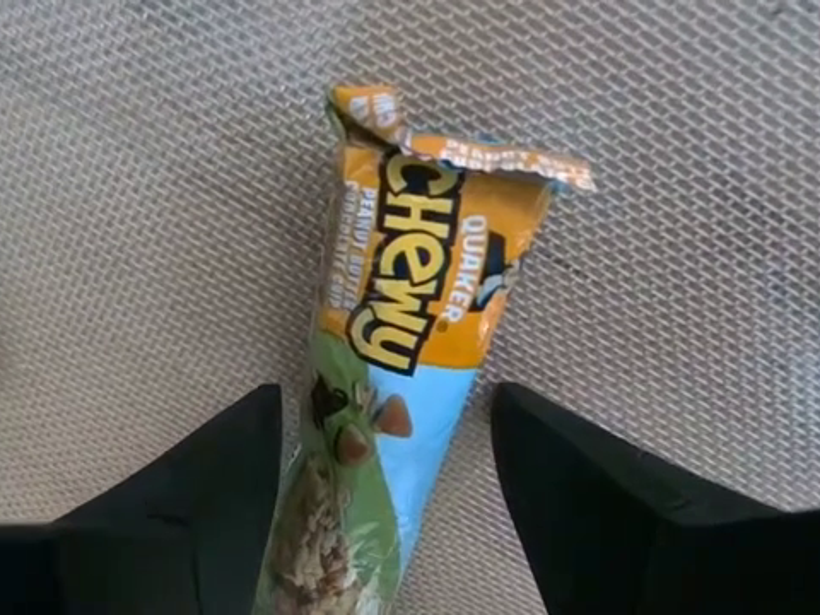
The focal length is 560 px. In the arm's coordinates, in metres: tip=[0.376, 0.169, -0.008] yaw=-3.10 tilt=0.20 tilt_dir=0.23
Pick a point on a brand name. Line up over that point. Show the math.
Brand name: pixel (388, 327)
Where the gripper would land: (388, 404)
Offset right in the picture ≈ 0.001 m
Offset up in the picture ≈ 0.023 m
Picture right, in the arm's axes = (cos(yaw), sin(yaw)) = (cos(-3.10), sin(-3.10)) = (-0.999, -0.042)
Picture up, in the arm's axes = (-sin(yaw), cos(yaw)) = (0.042, -0.999)
Move = offset right × picture right + offset up × picture up = 0.001 × (-0.999, -0.042) + 0.023 × (0.042, -0.999) = (0.000, -0.023) m
New position = tip + move = (0.376, 0.169) + (0.000, -0.023) = (0.376, 0.146) m
Distance to move = √(0.000² + (-0.023)²) = 0.023 m
Lined up already (within 0.02 m)? 0.023 ≥ 0.02, so no
